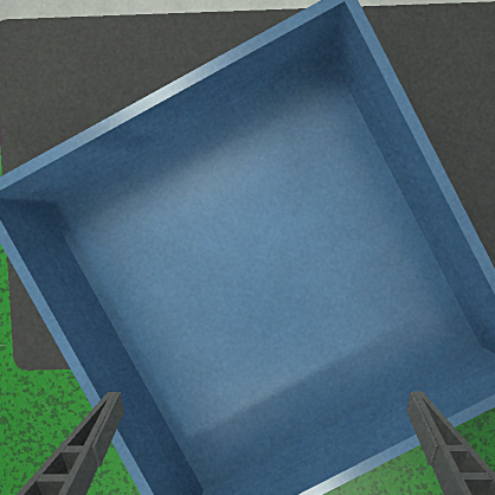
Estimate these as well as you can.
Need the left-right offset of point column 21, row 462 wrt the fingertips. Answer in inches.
8.0 inches left
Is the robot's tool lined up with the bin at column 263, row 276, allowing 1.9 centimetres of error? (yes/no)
no
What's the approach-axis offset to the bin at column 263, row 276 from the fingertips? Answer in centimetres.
15.7 centimetres
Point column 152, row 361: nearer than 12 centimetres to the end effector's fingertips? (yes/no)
no
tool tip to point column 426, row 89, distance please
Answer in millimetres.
271 millimetres
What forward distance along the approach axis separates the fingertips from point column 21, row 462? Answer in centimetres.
10.2 centimetres
